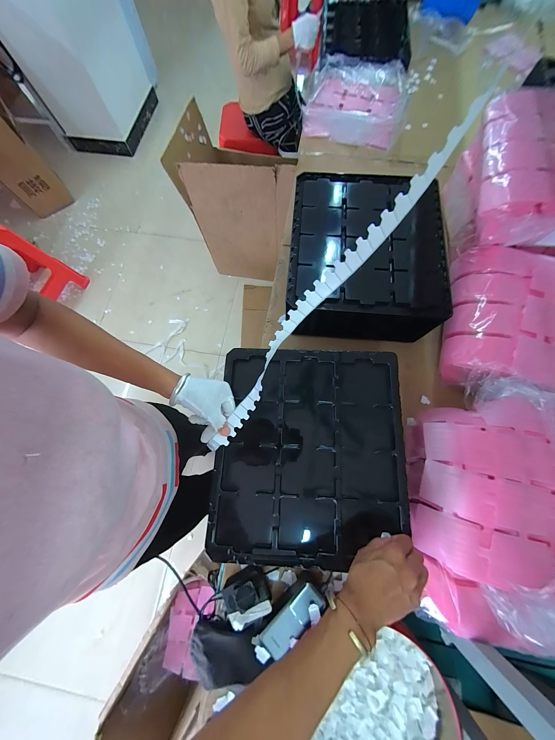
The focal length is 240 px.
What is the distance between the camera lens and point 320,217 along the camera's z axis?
568 millimetres

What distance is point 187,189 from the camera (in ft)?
3.414

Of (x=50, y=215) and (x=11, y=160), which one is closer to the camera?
(x=11, y=160)

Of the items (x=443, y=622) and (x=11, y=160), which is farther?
(x=11, y=160)

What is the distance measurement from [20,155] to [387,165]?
201.7 centimetres

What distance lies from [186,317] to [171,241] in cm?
56.8

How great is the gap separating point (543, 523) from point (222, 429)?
1.755 feet

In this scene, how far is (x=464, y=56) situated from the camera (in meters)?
0.960

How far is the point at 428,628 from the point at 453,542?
25.0 centimetres

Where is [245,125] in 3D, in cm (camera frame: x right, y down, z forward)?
(-15.1, -115.8, 114.3)

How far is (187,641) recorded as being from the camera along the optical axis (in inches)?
34.47

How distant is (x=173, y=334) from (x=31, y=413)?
1.347 meters

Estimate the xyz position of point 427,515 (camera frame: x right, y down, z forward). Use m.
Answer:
(0.263, 0.255, 0.423)

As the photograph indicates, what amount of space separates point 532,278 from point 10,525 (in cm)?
87.4

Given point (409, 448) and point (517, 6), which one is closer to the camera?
point (409, 448)

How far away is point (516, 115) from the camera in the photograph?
0.521 m

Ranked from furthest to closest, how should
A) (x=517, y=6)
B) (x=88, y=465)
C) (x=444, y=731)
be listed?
(x=517, y=6)
(x=444, y=731)
(x=88, y=465)

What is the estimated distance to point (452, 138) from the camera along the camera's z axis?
8.40 inches

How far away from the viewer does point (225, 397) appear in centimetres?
43.7

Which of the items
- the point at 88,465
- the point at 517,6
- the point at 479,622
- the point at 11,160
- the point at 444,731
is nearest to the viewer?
the point at 88,465

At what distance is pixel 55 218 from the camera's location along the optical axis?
5.394 feet

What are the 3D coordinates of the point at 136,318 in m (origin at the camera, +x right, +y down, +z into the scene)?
(-0.855, -0.312, 1.465)

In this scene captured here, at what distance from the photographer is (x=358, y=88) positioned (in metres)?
0.906
